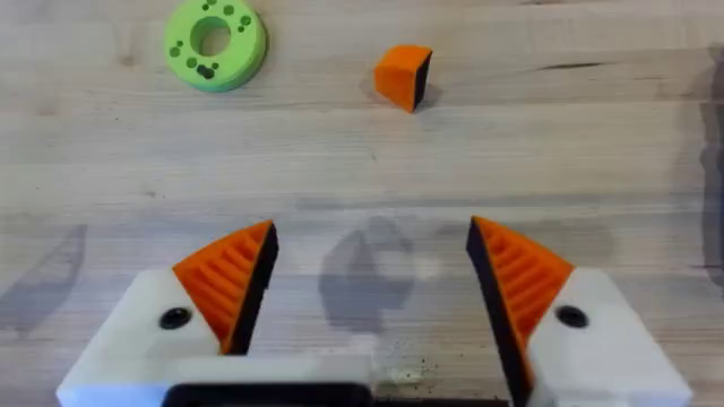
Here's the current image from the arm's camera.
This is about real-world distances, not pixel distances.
What distance separates pixel (670,303) from pixel (281,211)?
=> 33.4 cm
what depth is pixel (307,25) at
=> 38.2 cm
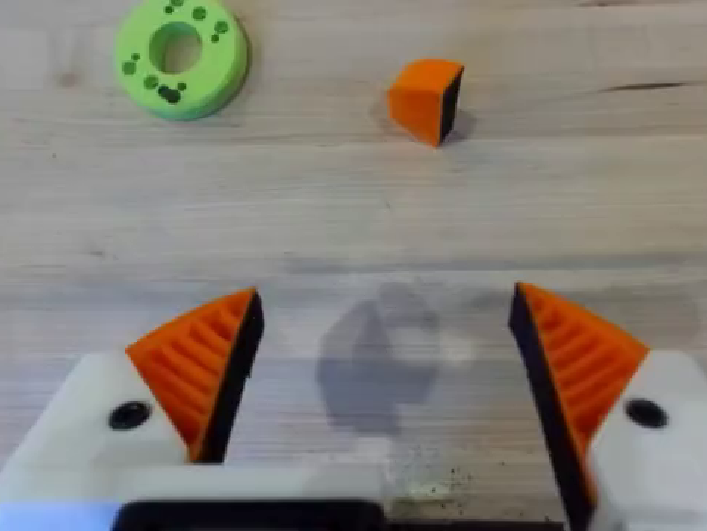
What distance separates pixel (704,28) from pixel (86,291)?
=> 45.9 cm
what depth is pixel (454,192) at
=> 36.1 cm
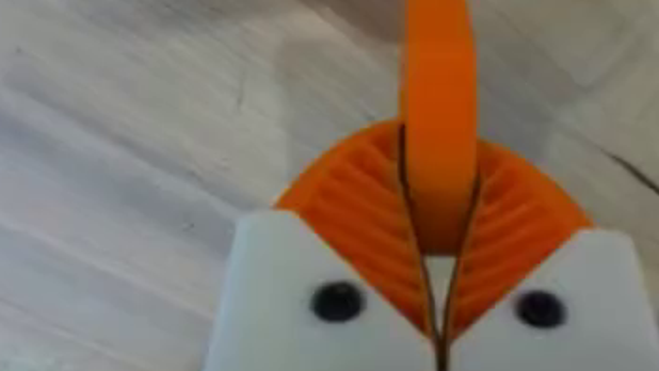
What distance separates pixel (514,366) from pixel (336,241)?
=> 5.5 cm
what depth is pixel (631,149) at
=> 30.6 cm
